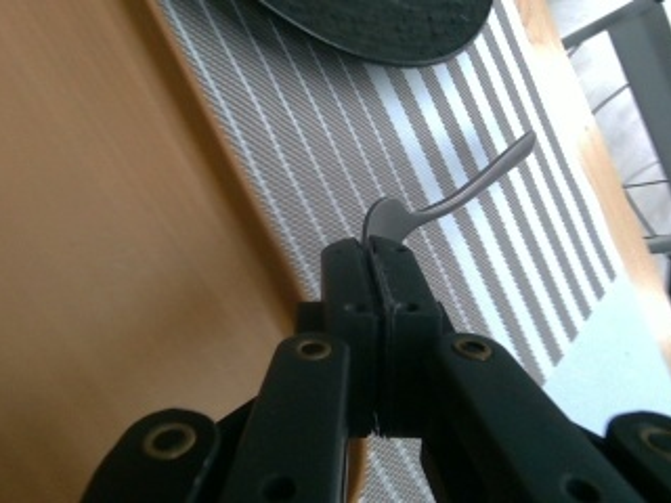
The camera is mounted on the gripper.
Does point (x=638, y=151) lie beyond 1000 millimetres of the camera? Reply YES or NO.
YES
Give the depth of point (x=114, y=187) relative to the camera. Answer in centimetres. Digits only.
12.7
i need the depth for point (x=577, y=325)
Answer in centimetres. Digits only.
26.9
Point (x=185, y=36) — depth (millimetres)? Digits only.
149
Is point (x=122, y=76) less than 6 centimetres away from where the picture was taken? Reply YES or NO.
NO
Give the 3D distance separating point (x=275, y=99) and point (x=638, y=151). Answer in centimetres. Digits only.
229.3
